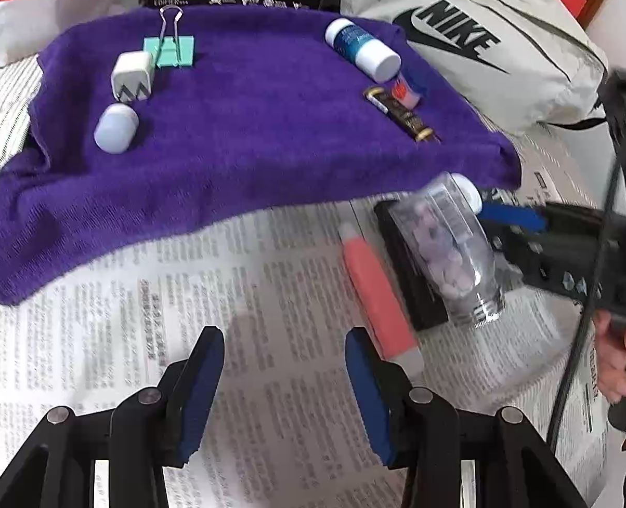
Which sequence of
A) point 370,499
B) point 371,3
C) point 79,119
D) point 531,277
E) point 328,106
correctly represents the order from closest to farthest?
point 370,499, point 531,277, point 79,119, point 328,106, point 371,3

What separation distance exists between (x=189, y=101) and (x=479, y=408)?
0.261 meters

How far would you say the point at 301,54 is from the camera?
254 millimetres

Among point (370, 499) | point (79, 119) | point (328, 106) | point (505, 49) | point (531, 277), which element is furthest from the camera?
point (505, 49)

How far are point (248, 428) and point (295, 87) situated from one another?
0.752ft

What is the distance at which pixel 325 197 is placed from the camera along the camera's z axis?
17.8cm

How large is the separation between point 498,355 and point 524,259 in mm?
68

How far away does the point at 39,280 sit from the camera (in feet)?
0.361

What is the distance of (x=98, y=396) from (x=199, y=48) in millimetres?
267

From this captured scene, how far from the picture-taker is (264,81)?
0.218 meters

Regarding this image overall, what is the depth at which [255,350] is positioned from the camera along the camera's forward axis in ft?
0.440

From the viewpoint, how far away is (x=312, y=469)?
0.112m

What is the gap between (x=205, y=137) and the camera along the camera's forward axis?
0.176 metres

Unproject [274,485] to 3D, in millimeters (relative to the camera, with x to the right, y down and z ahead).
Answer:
(-13, 95, 105)

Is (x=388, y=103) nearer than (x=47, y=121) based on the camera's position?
No

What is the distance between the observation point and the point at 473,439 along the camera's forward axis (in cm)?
6.6

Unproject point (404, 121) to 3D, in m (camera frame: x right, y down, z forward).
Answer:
(0.074, -0.104, 0.230)

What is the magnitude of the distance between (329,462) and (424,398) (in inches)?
2.67

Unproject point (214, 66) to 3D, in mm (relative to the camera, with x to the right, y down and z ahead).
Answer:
(-75, -150, 213)

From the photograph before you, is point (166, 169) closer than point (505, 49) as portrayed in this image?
Yes

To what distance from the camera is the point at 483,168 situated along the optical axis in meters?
0.219

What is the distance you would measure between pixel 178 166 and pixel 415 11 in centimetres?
32.9

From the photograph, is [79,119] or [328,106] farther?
[328,106]
